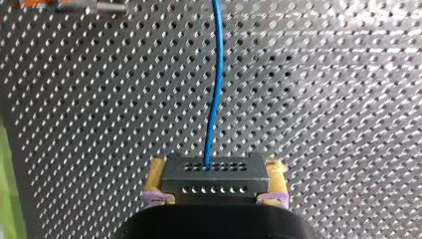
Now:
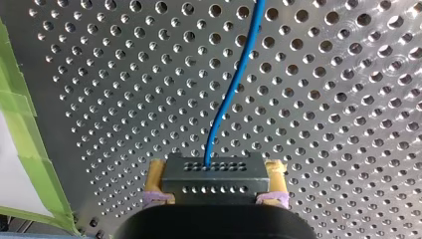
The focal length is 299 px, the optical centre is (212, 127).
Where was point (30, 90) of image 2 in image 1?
out of view
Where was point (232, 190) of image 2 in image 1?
moved
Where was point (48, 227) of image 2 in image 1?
out of view
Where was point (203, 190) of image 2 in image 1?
moved
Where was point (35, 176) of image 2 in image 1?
out of view
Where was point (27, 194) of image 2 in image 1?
out of view
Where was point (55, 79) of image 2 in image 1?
out of view
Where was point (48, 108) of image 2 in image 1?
out of view
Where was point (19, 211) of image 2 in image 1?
out of view
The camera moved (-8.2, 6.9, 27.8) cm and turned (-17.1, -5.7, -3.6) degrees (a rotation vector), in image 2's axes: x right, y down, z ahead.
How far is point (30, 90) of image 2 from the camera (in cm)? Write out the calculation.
In image 1: out of view, so can't triangulate
Depth by eye ≈ 29.5 cm
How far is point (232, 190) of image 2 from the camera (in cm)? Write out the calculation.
In image 1: it moved, so can't triangulate
Depth by eye ≈ 11.3 cm
